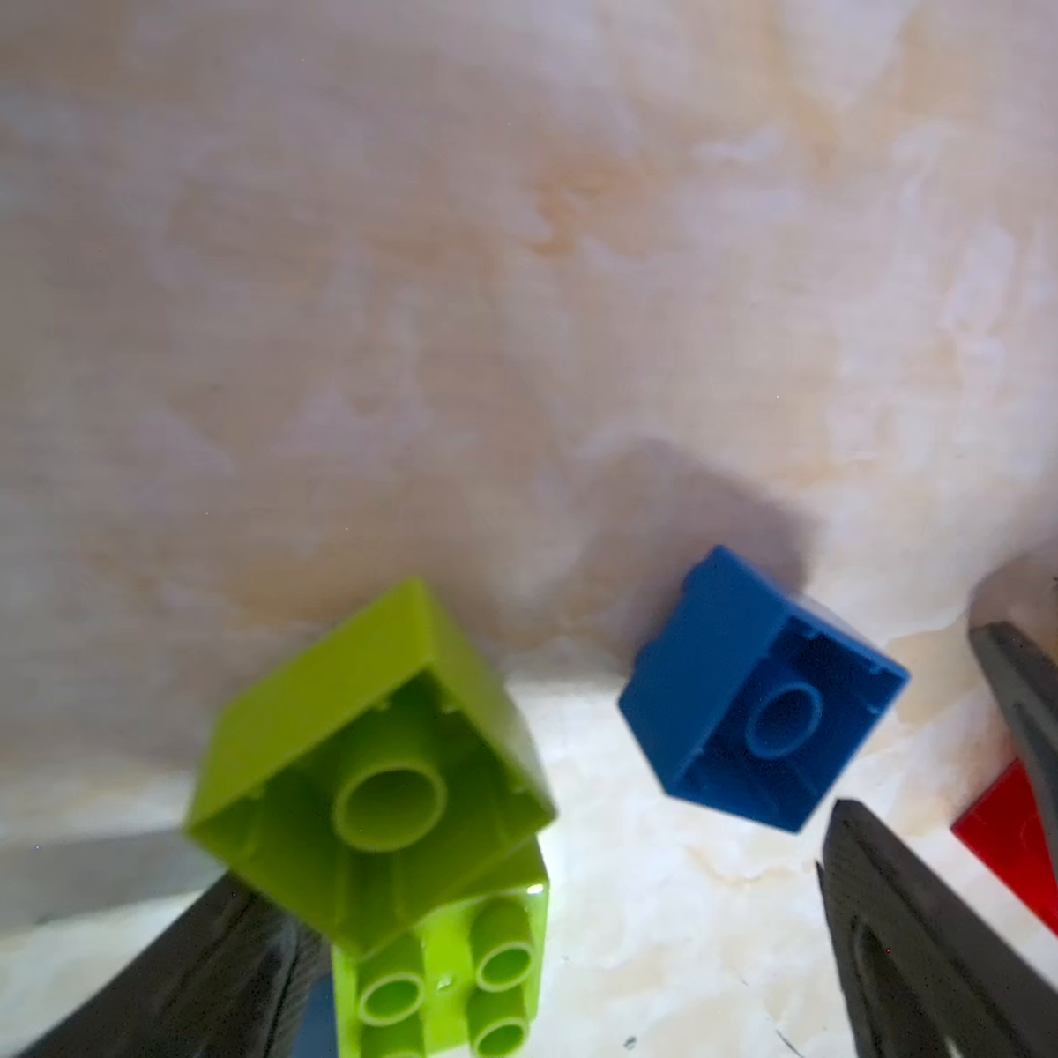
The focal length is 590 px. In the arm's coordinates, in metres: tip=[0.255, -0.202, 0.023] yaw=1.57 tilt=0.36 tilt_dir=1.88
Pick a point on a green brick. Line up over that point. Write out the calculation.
Green brick: pixel (369, 784)
Spot straight below the gripper: (541, 776)
Gap right in the picture ≈ -0.028 m
Gap up in the picture ≈ 0.025 m
Picture right, in the arm's axes = (cos(yaw), sin(yaw)) = (cos(1.57), sin(1.57)) = (0.001, 1.000)
Picture up, in the arm's axes = (-sin(yaw), cos(yaw)) = (-1.000, 0.001)
Move = gap right × picture right + gap up × picture up = -0.028 × (0.001, 1.000) + 0.025 × (-1.000, 0.001) = (-0.025, -0.028) m
Target = tip + move = (0.255, -0.202) + (-0.025, -0.028) = (0.230, -0.230) m
Distance to move = √((-0.025)² + (-0.028)²) = 0.038 m
Lined up to begin with (within 0.02 m)? 0.038 ≥ 0.02, so no
